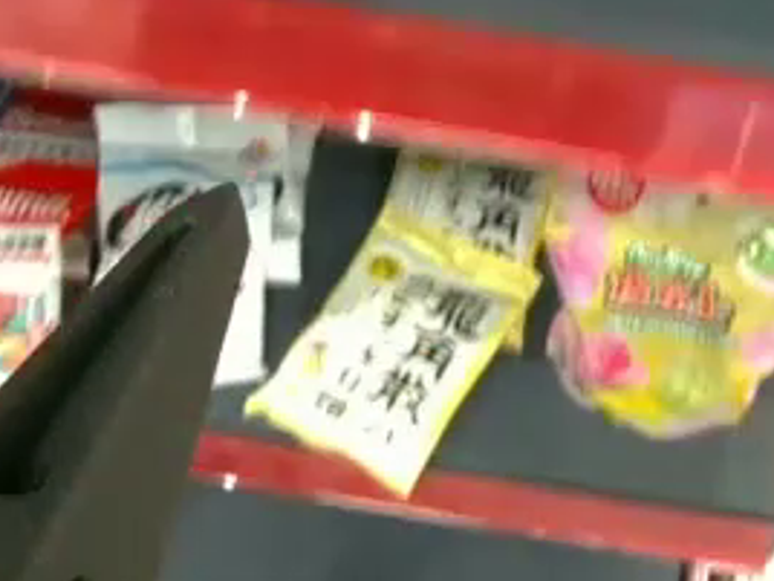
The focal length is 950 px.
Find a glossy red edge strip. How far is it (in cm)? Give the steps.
Pixel: (62, 21)
Edge pixels: (367, 131), (386, 14)
Span in pixels = √((386 − 367)² + (131 − 14)²) = 119 px
Physical span ≈ 4.0 cm
Distance = focal length × physical span / span in pixels = 950 × 4.0 / 119 = 31.9 cm
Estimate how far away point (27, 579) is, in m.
0.069
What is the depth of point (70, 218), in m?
0.690
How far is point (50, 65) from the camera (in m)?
0.318
